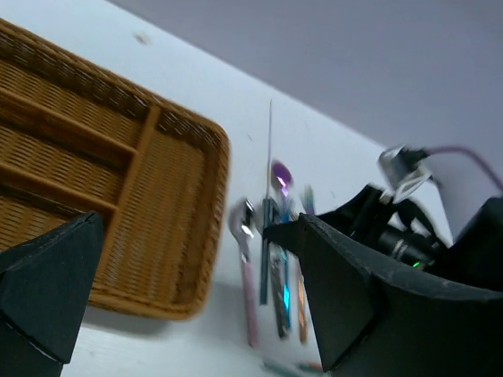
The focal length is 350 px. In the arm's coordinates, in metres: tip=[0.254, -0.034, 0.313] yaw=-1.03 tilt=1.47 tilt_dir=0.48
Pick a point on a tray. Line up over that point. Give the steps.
Tray: at (200, 127)
Going straight down, the gripper lands at: (69, 328)
Gap right in the image ≈ 0.119 m
Gap up in the image ≈ 0.286 m
Image right, in the arm's axes = (cos(yaw), sin(yaw)) = (cos(-1.03), sin(-1.03)) = (0.515, -0.857)
Image up, in the arm's axes = (-sin(yaw), cos(yaw)) = (0.857, 0.515)
Move = gap right × image right + gap up × image up = 0.119 × (0.515, -0.857) + 0.286 × (0.857, 0.515) = (0.306, 0.045) m
New position = tip + move = (0.254, -0.034) + (0.306, 0.045) = (0.560, 0.011) m
Distance to move = √(0.306² + 0.045²) = 0.309 m
Already lined up (within 0.02 m)? 0.309 ≥ 0.02, so no
